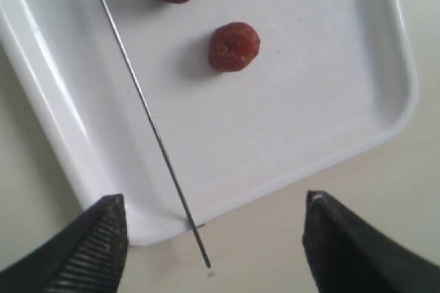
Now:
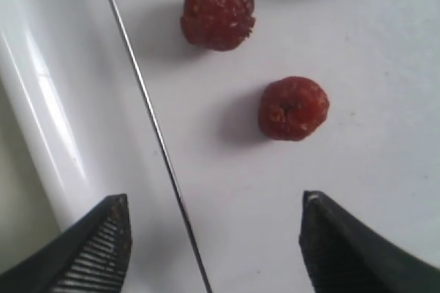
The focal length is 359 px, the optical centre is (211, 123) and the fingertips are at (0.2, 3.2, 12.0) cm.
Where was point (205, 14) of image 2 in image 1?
out of view
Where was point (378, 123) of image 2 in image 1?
[297, 56]
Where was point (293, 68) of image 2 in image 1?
[233, 16]
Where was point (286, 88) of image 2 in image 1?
[229, 30]
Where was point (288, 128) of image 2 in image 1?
[231, 60]
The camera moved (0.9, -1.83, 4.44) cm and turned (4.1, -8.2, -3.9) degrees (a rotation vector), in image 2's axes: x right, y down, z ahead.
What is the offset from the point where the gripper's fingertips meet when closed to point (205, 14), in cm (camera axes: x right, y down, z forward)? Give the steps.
Match in image 1: out of view, so can't triangulate
Depth: about 11.8 cm
Right of the camera = (x - centre x) * depth / focal length = (205 - 211) * 11.8 / 359 = -0.2 cm
Down from the camera = (y - centre y) * depth / focal length = (14 - 123) * 11.8 / 359 = -3.6 cm
From the fingertips = (right, down, depth) - fingertips = (-0.2, -3.6, 11.8) - (0.2, 3.2, 12.0) = (-0.4, -6.8, -0.2) cm
Between the fingers? no
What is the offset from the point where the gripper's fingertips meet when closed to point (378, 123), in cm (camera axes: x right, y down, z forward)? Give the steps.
Match in image 1: (297, 56)
Lens distortion: small
Corrected for the turn = (297, 56) rotated by (-4.1, 8.2, 3.9) degrees = (356, 88)
Disparity in y = 88 - 123 = -35 px
Pixels from centre = 88 - 123 = -35 px
Depth = (focal length * move down - pixels from centre * move ahead) / disparity = (359 * (-1.83) - (-35) * 4.44) / (-35) = (-656.97 - (-155.4)) / (-35) = -501.57 / (-35) = 14.3 cm
Right of the camera = (x - centre x) * depth / focal length = (378 - 211) * 14.3 / 359 = 6.7 cm
Down from the camera = (y - centre y) * depth / focal length = (123 - 123) * 14.3 / 359 = 0.0 cm
From the fingertips = (right, down, depth) - fingertips = (6.7, 0.0, 14.3) - (0.2, 3.2, 12.0) = (6.5, -3.2, 2.3) cm
Between the fingers? no
